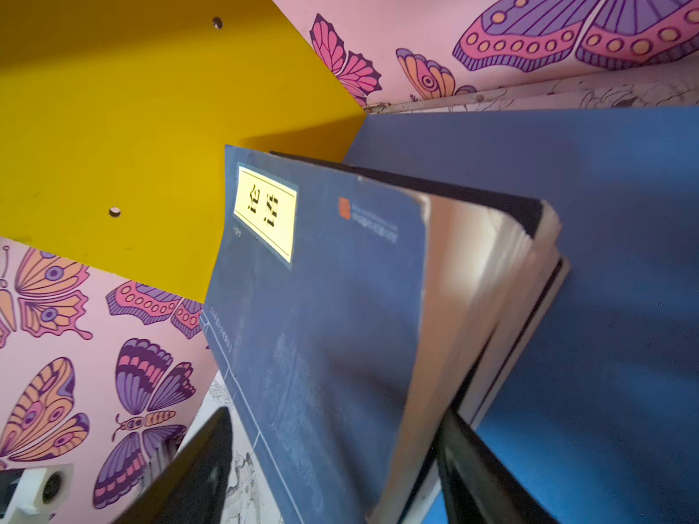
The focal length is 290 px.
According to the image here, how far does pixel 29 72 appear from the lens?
5.38 inches

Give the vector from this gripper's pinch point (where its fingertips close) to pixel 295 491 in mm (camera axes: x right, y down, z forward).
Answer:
(-15, 37, 22)

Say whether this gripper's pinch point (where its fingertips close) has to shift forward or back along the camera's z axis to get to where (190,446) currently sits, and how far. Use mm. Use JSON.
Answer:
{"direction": "back", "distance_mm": 20}

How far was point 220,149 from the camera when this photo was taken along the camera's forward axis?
0.201 m

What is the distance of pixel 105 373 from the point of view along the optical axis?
48.8 cm

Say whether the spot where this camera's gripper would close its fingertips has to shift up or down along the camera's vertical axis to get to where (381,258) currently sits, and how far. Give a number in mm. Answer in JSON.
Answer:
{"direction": "up", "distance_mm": 49}

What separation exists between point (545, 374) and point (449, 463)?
0.196 feet

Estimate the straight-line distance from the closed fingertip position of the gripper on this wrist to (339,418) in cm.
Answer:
0.8

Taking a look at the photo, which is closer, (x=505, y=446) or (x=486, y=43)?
(x=505, y=446)

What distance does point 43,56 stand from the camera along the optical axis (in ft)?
0.453

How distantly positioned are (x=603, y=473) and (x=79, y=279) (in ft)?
1.975

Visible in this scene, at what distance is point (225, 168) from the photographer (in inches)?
8.11

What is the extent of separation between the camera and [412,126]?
0.218 meters

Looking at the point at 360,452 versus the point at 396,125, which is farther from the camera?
the point at 396,125

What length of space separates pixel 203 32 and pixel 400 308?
20.1 centimetres

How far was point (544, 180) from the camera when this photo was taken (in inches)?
5.71

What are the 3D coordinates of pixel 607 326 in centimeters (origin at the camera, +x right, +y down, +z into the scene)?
(9.3, 2.2, 11.3)

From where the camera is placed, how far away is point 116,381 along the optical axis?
1.648 feet

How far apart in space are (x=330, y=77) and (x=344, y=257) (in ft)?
0.611

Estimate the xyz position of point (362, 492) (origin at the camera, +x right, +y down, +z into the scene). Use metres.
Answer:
(0.004, 0.066, 0.092)

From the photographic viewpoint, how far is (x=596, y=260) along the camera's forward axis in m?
0.122

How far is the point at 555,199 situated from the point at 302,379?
134 mm

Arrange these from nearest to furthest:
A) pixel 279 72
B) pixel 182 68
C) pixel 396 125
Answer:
pixel 182 68
pixel 279 72
pixel 396 125

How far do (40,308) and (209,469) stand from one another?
21.36 inches

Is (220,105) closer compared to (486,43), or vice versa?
(220,105)

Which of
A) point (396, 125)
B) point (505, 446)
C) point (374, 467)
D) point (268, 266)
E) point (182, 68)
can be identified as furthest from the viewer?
point (396, 125)

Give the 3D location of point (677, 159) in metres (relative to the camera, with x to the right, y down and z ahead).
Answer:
(0.122, -0.036, 0.117)
